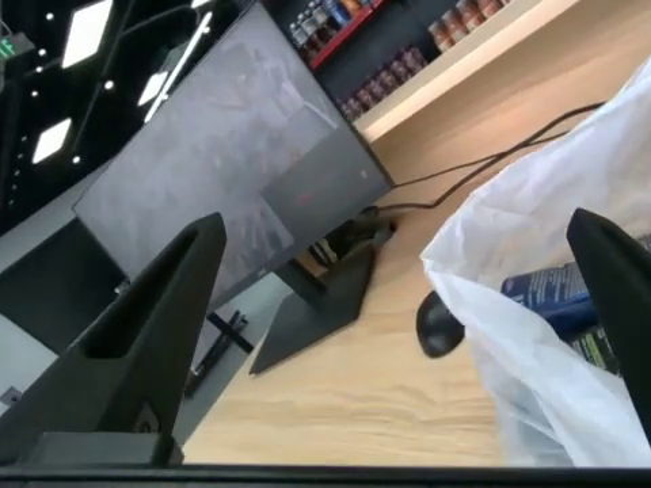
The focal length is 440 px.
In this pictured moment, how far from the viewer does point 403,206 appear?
26.67 inches

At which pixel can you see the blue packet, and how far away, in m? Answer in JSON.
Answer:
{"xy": [551, 294], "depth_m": 0.279}

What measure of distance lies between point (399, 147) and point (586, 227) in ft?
1.726

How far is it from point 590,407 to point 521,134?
435 millimetres

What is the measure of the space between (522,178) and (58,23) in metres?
4.162

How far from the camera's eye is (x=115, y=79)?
4505 mm

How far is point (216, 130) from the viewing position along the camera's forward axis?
0.593m

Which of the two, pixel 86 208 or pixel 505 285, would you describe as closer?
pixel 505 285

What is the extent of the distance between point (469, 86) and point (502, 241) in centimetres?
28.5

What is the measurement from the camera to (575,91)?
1.528 ft

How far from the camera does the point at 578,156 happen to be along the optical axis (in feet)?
0.857

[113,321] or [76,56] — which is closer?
[113,321]

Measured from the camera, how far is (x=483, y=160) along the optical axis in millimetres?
577

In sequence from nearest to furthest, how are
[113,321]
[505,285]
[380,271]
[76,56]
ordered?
[113,321] → [505,285] → [380,271] → [76,56]

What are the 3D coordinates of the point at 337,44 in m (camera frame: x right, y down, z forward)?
(0.050, -0.812, 1.797)

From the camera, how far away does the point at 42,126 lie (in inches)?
168.50

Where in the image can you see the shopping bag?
(547, 354)

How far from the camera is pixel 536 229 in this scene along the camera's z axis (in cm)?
29.1

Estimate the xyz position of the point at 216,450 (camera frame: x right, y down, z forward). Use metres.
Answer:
(-0.148, 0.285, 0.622)
